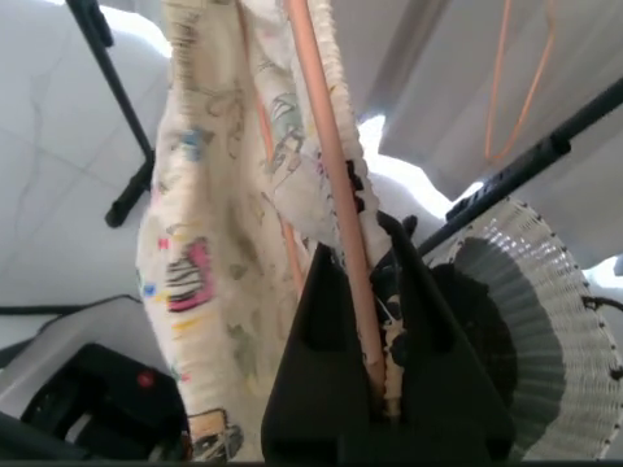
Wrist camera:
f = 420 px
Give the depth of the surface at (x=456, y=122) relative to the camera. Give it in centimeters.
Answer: 106.7cm.
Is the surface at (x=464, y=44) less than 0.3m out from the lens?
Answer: No.
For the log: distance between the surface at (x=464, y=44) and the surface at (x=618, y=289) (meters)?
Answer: 0.955m.
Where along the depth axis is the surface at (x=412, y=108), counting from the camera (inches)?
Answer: 43.0in.
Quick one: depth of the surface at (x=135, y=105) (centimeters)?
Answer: 120.9cm.
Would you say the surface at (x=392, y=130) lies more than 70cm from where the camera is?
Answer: Yes.
